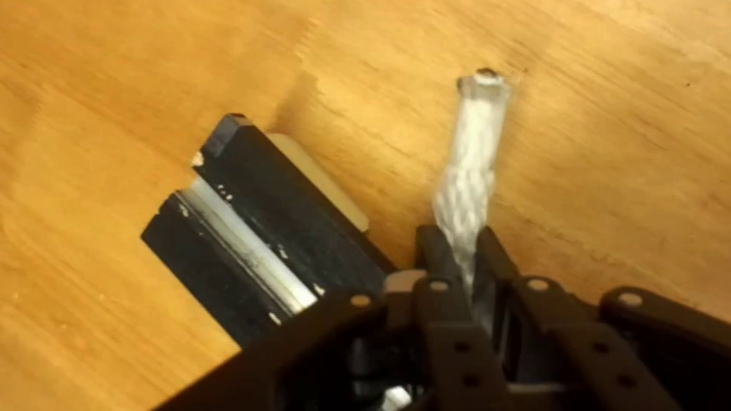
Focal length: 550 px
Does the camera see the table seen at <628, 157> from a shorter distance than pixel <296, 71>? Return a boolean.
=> true
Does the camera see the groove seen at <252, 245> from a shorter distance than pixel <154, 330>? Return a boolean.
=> true
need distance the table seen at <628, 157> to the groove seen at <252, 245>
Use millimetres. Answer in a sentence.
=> As the crow flies, the table seen at <628, 157> to the groove seen at <252, 245> is 152 millimetres.
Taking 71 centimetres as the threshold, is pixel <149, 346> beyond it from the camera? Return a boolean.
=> false
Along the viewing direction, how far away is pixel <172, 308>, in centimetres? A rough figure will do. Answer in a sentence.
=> In camera coordinates, pixel <172, 308> has a depth of 30 centimetres.
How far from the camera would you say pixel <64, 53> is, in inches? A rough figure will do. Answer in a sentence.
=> Relative to the camera, pixel <64, 53> sits at a depth of 12 inches.
